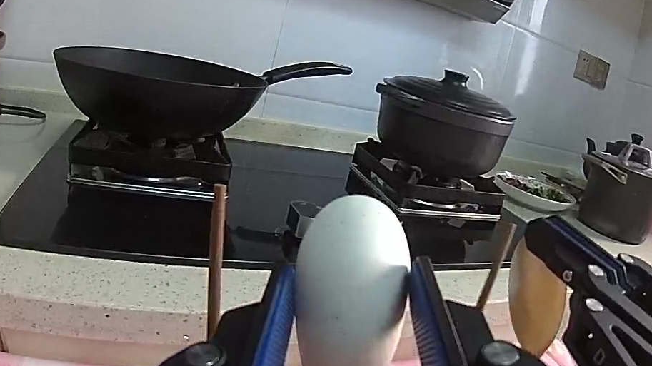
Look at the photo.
Estimate the black pot located at (x=452, y=130)'s real width, not how big it looks in the image.
=> Roughly 22.1 cm.
Now determine: the black pot located at (x=452, y=130) or the wok located at (x=146, y=95), which is farther from the camera?
=> The black pot.
